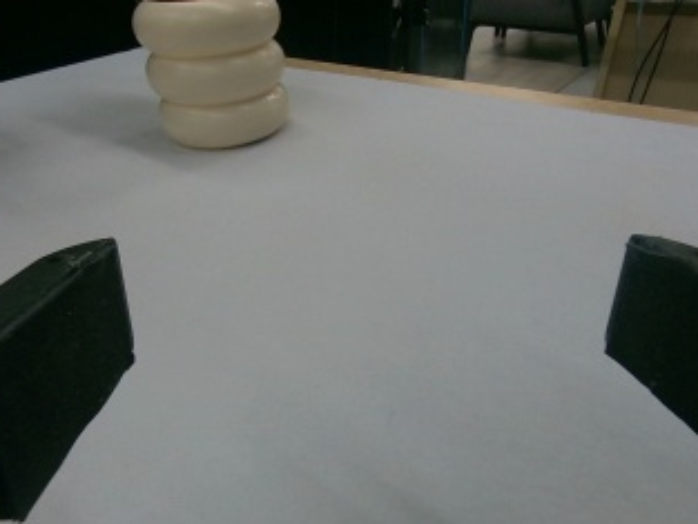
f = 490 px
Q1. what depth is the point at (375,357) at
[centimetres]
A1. 18.6 cm.

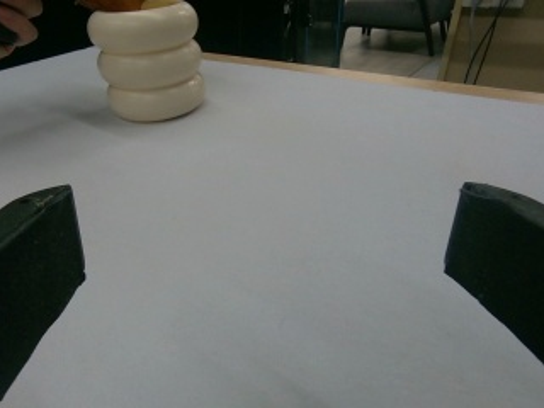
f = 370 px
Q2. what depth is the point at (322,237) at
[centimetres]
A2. 21.4 cm.

